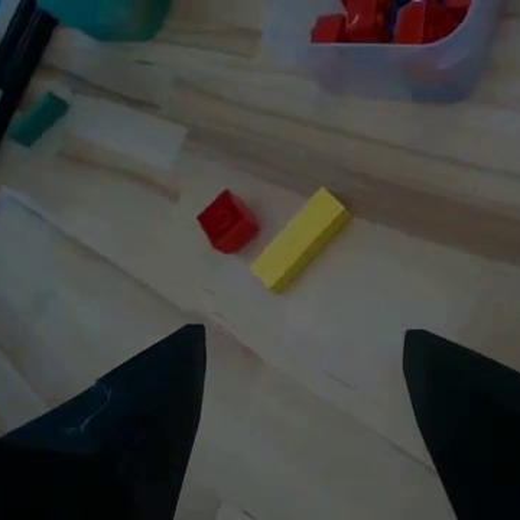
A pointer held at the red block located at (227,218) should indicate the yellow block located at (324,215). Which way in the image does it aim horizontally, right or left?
Right
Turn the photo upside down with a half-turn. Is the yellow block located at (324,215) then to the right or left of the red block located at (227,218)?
Left
